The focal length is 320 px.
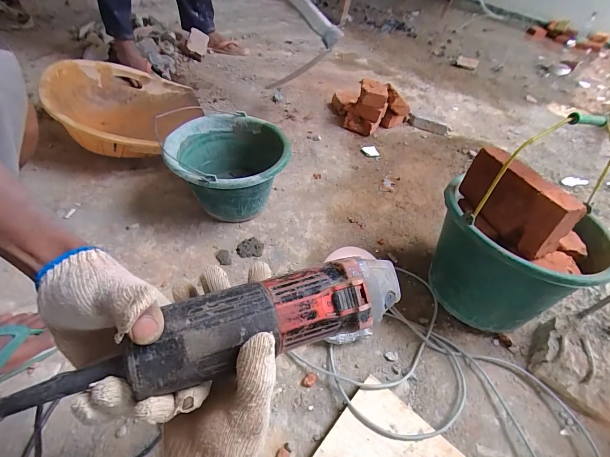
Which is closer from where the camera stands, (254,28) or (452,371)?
(452,371)

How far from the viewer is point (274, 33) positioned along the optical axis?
55.95 inches

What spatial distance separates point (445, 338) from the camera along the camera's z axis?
0.631 meters

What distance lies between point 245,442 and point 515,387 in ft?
1.844

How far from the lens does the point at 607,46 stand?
71.63 inches

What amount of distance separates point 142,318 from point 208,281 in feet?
0.219

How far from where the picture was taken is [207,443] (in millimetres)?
233

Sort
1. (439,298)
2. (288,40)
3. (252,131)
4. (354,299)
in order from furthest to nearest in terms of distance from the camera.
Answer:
(288,40) → (252,131) → (439,298) → (354,299)

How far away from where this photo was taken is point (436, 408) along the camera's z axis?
0.546 meters

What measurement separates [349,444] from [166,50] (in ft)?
4.490

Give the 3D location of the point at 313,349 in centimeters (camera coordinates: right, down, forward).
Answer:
(1.5, 22.4, 59.6)

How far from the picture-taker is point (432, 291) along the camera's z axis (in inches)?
26.96

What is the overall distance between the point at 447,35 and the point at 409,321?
5.081ft

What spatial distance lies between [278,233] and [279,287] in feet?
1.629

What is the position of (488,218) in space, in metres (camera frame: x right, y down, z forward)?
(0.311, -0.017, 0.540)

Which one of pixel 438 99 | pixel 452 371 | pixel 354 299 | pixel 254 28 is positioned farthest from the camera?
pixel 254 28

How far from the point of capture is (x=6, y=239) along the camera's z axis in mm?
262

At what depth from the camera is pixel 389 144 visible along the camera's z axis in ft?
3.420

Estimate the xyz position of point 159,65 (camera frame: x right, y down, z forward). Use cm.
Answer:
(-50.7, -56.9, 113.1)

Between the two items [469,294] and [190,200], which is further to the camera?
[190,200]

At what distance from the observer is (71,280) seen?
239 mm

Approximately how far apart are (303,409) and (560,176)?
41.29 inches

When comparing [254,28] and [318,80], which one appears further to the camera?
[254,28]
